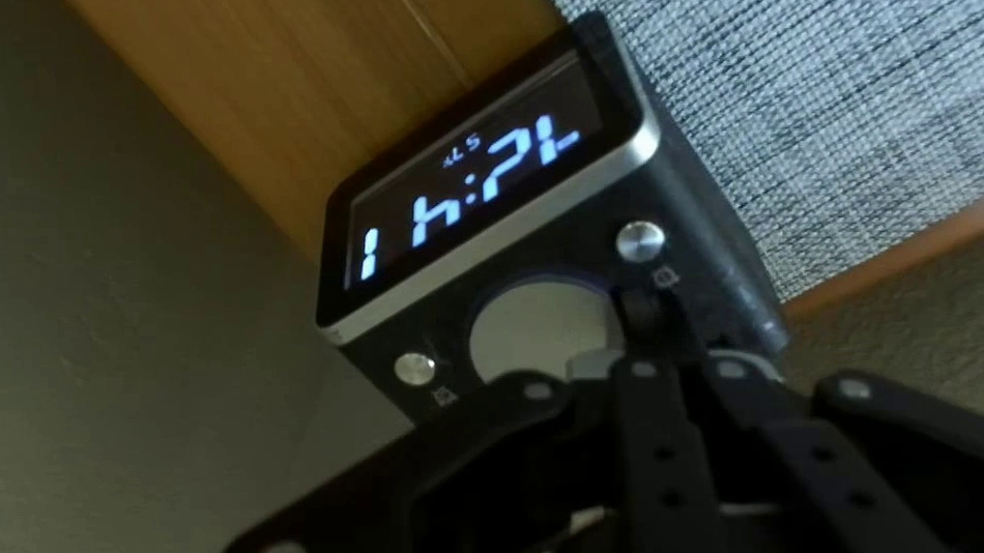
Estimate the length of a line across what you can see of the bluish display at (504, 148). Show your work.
Actual size ≈ 7.8 cm
Opposite edges: (350, 254), (589, 90)
Size in pixels = √((589 − 350)² + (254 − 90)²) = 290 px
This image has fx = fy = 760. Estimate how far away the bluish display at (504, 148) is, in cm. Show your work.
Depth = focal length × actual size ÷ size in pixels = 760 × 7.8 ÷ 290 = 20.4 cm
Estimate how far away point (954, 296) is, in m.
0.324
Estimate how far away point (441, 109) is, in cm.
22.7
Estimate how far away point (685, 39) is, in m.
0.212
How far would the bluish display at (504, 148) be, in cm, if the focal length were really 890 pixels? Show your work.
Depth = focal length × actual size ÷ size in pixels = 890 × 7.8 ÷ 290 = 23.9 cm
